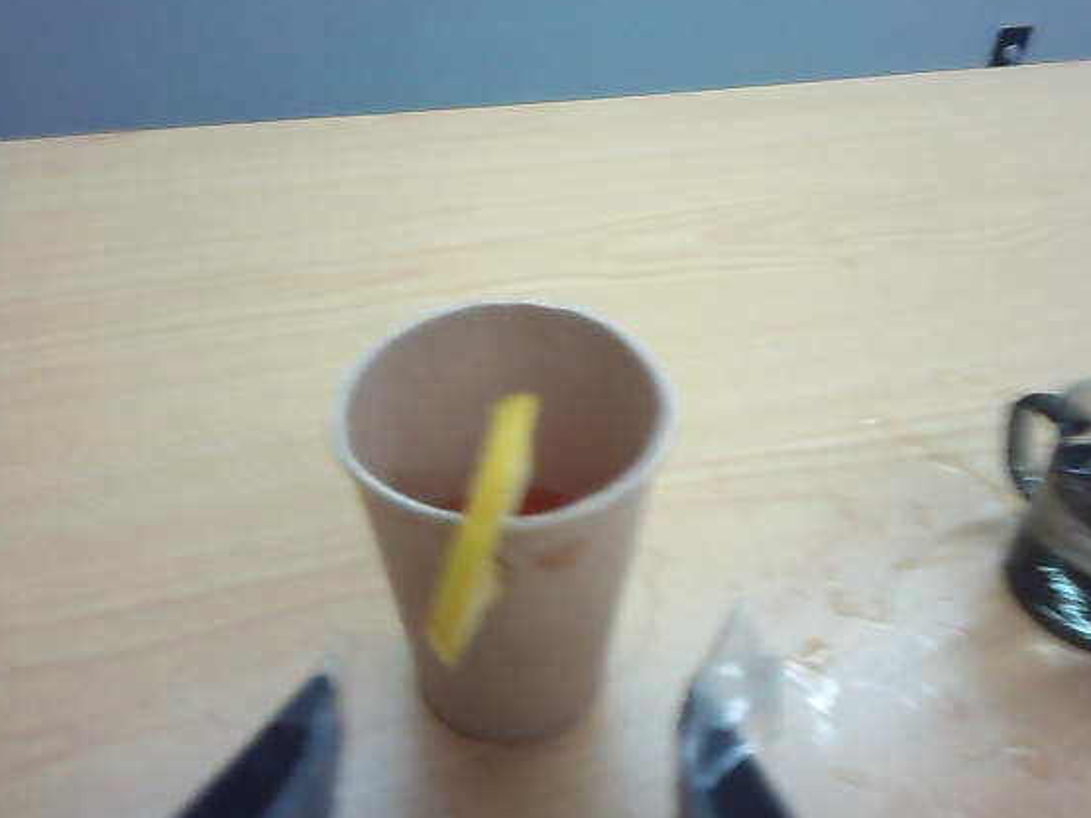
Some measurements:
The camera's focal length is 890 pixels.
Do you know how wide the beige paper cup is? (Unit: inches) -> Side to side, the width of the beige paper cup is about 2.5 inches.
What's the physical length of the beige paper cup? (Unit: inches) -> Based on the photo, the length of the beige paper cup is estimated at 4.1 inches.
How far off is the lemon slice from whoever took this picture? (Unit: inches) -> From where the picture was taken, the lemon slice is about 5.6 inches away.
